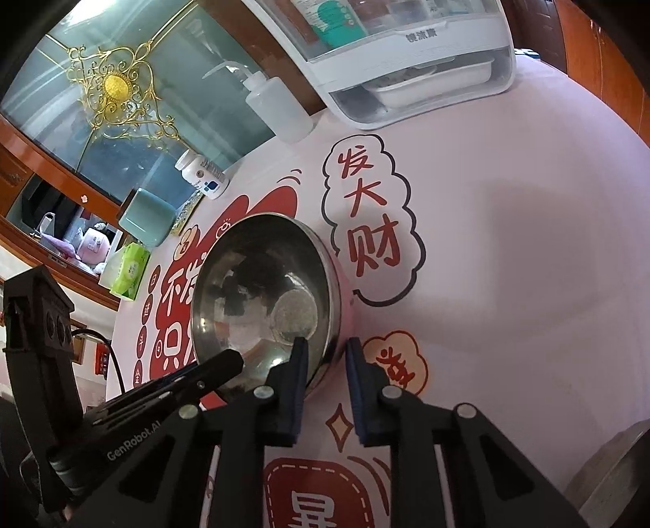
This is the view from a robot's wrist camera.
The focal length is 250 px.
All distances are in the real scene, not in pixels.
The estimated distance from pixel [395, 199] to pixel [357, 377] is 6.5 inches.
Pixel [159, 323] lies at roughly 13.5 inches from the camera.
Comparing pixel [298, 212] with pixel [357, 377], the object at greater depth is pixel [298, 212].
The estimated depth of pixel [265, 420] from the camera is 2.8 inches.
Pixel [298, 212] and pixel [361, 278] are 4.6 inches apart.
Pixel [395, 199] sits 8.0 inches from the camera.
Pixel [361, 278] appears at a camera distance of 7.5 inches.
